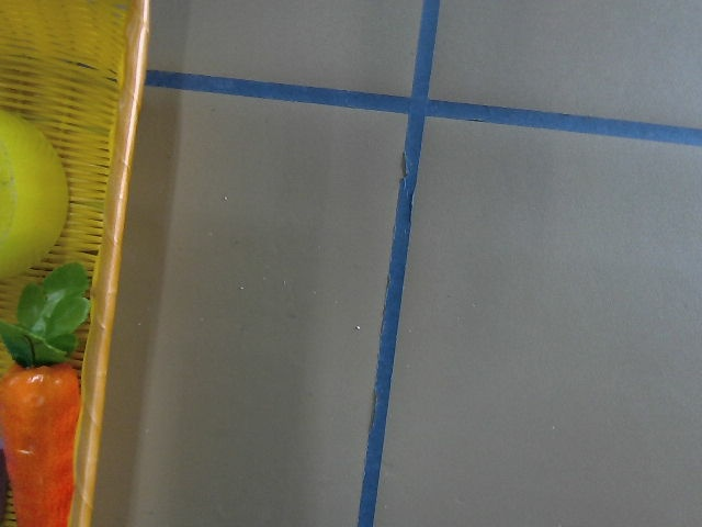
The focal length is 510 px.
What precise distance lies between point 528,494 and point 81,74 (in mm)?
379

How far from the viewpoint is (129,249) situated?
319 mm

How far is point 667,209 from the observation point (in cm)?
30.7

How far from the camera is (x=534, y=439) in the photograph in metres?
0.316

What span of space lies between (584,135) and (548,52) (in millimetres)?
55

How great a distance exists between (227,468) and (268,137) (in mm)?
210

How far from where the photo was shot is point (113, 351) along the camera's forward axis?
1.058 ft

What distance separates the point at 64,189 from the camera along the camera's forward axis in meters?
0.309

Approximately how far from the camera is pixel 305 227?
1.034 feet

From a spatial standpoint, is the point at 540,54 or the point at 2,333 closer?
the point at 2,333

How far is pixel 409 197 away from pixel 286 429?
16.6cm

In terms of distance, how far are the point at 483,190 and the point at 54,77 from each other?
0.891ft

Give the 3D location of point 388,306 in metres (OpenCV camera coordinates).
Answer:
(0.023, 0.028, 0.316)

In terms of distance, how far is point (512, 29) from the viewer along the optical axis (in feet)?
1.003

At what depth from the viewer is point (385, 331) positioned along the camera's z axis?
0.317m

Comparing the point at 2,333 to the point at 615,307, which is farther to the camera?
the point at 615,307

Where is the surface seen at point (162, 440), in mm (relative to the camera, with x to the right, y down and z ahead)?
(-121, 114, 324)

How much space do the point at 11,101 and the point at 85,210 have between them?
3.18 inches

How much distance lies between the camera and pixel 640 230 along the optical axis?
308mm

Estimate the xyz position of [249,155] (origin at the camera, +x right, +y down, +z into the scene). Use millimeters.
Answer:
(-64, -66, 314)

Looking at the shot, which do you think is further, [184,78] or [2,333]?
[184,78]
